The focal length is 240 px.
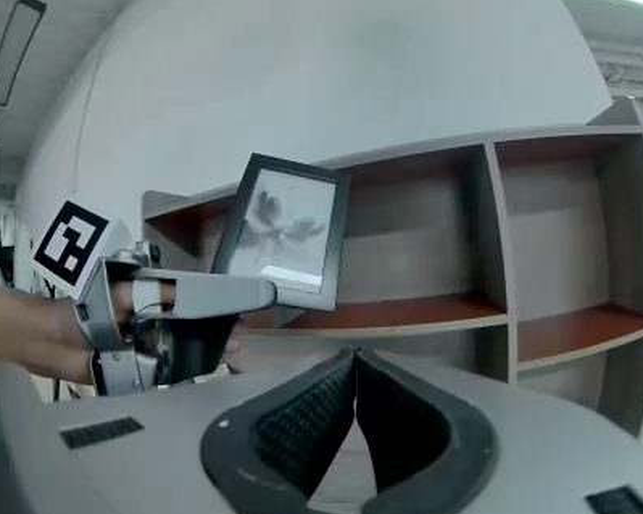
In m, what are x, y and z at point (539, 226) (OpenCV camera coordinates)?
(0.353, -0.042, 0.303)

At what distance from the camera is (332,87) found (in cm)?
42.1

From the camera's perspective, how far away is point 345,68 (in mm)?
407

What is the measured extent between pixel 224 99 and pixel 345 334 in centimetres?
60.7

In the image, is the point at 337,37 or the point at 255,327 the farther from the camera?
the point at 337,37

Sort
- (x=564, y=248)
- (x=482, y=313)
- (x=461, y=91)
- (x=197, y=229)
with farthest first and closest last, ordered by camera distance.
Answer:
(x=197, y=229) → (x=461, y=91) → (x=564, y=248) → (x=482, y=313)

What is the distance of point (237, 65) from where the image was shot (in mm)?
510

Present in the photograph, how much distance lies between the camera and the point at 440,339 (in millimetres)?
386

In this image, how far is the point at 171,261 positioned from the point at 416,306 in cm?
50.6

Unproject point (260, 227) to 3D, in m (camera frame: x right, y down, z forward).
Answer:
(-0.058, -0.027, 0.228)

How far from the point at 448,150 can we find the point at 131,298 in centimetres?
34.7

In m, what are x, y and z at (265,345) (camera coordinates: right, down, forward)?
(-0.124, 0.193, 0.521)

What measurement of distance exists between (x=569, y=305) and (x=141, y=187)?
1.10 metres

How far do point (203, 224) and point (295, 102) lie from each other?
35.0cm

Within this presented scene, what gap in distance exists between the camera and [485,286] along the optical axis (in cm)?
31.1

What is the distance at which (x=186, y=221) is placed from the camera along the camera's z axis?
1.701ft

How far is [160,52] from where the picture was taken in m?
0.66

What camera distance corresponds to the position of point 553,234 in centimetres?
29.4

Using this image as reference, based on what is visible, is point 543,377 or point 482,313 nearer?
point 482,313

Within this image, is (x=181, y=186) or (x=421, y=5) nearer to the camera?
(x=421, y=5)

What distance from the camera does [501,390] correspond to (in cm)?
6.2

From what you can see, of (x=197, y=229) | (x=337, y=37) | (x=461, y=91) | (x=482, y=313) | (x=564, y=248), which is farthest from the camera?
(x=197, y=229)

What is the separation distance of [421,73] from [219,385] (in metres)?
0.52
